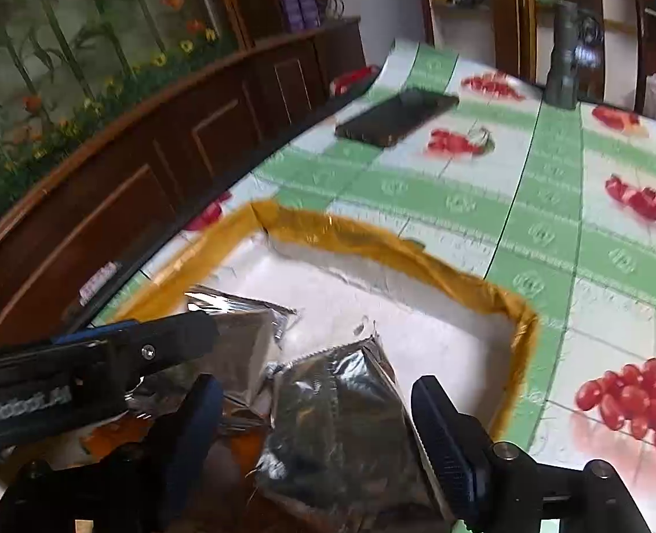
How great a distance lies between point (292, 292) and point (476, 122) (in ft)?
0.975

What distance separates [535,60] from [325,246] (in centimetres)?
135.9

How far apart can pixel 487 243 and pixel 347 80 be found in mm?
1196

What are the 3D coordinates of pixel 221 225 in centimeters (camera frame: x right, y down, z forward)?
(-6.6, -2.6, 21.6)

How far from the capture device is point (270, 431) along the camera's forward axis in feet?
0.435

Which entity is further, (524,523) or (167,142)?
(167,142)

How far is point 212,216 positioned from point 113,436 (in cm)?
20.6

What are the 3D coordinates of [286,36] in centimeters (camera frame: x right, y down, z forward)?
(-15.2, -90.0, 118.0)

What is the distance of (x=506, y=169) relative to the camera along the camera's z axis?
28.6cm

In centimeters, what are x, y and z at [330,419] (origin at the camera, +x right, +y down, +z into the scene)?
(0.1, 5.8, 12.7)

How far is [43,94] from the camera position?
2.060 ft

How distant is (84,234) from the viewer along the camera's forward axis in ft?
2.571

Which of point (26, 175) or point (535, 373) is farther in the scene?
point (26, 175)

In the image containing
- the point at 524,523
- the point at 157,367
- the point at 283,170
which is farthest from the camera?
the point at 283,170

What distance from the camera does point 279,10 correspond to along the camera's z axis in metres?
1.149

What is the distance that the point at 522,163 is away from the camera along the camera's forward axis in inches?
11.40

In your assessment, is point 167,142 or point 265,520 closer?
point 265,520

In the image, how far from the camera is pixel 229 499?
12.5 centimetres

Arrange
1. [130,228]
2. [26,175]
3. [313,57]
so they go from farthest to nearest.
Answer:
[313,57] → [130,228] → [26,175]

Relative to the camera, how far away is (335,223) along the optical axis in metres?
0.202

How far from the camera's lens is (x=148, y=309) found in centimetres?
18.9

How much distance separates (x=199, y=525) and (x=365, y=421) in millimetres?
87

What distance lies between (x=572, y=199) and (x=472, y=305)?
0.173 metres
